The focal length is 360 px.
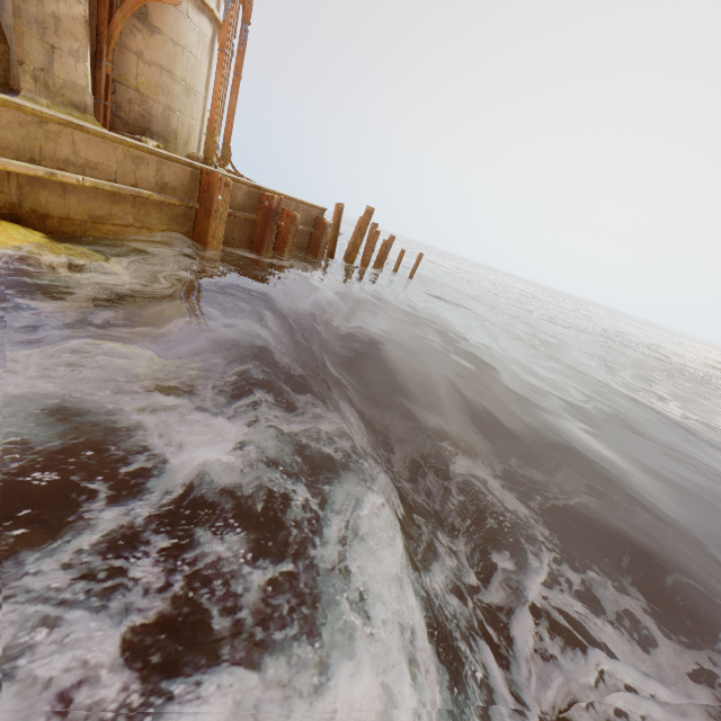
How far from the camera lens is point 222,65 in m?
8.47

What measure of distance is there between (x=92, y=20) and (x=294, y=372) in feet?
24.7

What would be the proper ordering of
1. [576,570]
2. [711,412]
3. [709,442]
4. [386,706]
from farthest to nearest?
[711,412] > [709,442] > [576,570] > [386,706]

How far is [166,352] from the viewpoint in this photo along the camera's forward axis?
4988 millimetres

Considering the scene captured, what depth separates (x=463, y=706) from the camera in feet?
6.51

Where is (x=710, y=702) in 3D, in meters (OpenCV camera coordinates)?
(2.65, 2.59, 2.73)

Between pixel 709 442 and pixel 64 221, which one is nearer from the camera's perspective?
pixel 64 221

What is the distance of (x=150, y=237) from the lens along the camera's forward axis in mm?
6453

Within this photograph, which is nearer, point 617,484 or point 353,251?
point 617,484

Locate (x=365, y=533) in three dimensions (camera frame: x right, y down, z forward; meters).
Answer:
(0.04, 1.30, 2.70)

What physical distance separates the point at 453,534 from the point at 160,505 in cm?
259

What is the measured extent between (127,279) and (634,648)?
7557 mm

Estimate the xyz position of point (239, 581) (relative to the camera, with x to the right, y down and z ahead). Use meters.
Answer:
(-0.73, 1.33, 2.17)

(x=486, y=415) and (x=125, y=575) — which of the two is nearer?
(x=125, y=575)

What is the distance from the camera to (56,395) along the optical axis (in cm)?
266

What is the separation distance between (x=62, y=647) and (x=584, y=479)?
6.06 m

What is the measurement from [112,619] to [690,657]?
14.5 ft

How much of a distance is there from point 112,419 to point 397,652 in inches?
97.5

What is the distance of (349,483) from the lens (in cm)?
370

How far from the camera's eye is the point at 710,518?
5.54m

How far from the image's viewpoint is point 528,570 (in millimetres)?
3379

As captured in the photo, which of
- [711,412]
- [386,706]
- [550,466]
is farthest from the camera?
[711,412]

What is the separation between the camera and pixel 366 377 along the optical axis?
6.36m
